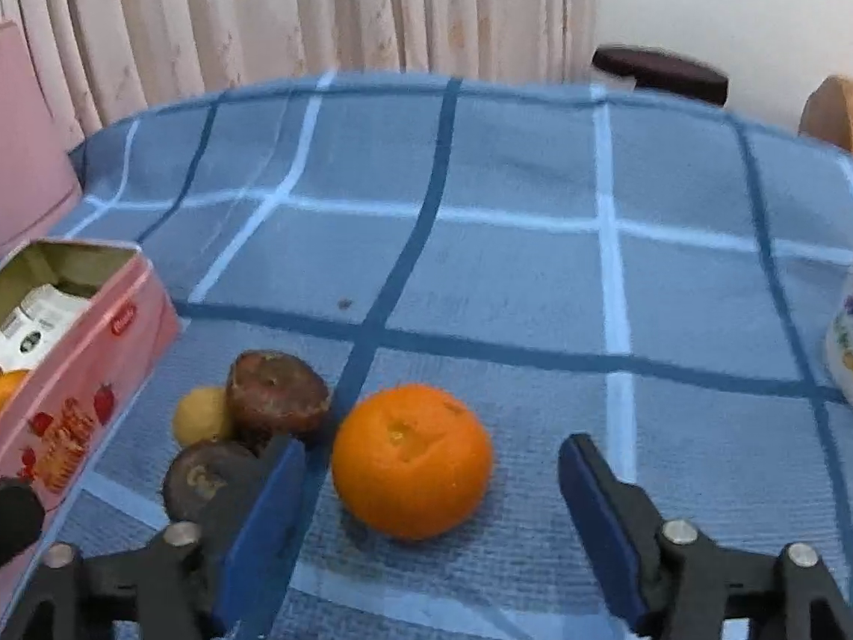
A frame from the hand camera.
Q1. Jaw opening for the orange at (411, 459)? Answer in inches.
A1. 1.7 in

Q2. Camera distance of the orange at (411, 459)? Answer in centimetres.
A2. 11.7 cm

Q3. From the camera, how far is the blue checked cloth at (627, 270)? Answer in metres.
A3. 0.214 m

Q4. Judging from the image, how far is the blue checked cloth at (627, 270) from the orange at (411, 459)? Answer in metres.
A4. 0.155 m

